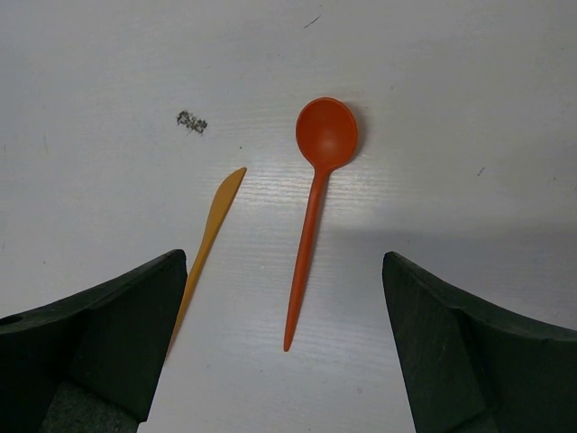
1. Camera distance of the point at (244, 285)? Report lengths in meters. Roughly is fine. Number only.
0.27
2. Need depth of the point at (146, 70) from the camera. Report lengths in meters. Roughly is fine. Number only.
0.29
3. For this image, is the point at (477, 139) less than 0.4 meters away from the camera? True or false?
true
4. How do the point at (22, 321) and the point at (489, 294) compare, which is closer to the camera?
point at (22, 321)
